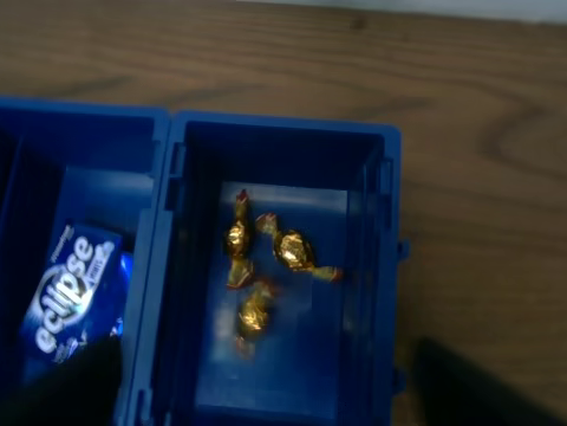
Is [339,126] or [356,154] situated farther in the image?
[356,154]

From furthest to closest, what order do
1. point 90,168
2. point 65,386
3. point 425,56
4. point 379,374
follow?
point 425,56 > point 90,168 > point 379,374 > point 65,386

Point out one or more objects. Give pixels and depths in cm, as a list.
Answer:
- blue packet [73, 290]: 20.2 cm
- blue tray [286, 128]: 17.2 cm

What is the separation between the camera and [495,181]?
9.98 inches

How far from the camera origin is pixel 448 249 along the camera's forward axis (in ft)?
0.797

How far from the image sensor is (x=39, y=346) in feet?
0.656

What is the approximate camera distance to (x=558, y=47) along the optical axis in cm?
27.6

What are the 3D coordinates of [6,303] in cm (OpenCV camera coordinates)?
(-14.7, 4.8, 19.9)

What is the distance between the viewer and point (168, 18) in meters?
0.274

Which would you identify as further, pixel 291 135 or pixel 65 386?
pixel 291 135

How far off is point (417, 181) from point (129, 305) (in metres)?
0.187

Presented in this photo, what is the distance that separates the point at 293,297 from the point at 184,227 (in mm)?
84

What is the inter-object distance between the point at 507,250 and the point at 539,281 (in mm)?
26

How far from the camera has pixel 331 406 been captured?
21.5 cm

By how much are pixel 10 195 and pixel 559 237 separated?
1.055 feet

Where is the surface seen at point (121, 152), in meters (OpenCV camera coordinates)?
(-0.090, -0.034, 0.211)

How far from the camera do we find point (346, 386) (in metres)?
0.195

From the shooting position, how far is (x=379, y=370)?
147 millimetres
